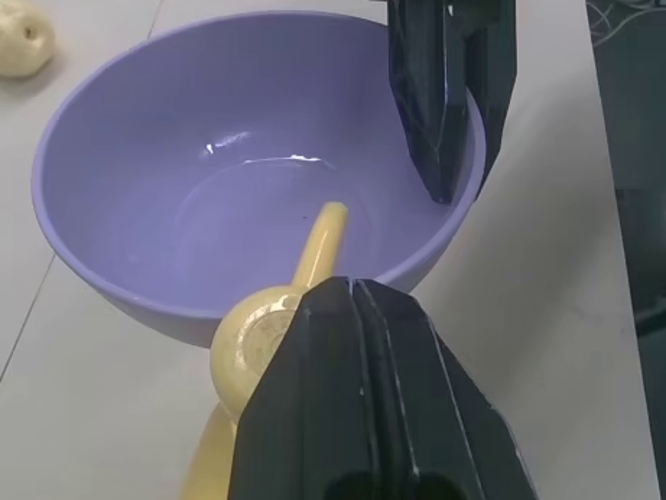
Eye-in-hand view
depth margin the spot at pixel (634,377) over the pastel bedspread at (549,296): No pastel bedspread in this image
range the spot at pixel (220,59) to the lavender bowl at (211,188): 4.9 centimetres
